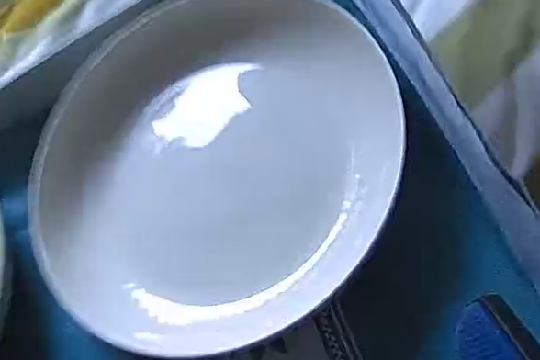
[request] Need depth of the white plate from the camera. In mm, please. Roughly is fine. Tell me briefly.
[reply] The camera depth at the white plate is 270 millimetres.
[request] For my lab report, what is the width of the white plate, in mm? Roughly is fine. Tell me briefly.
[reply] The width of the white plate is 177 millimetres.
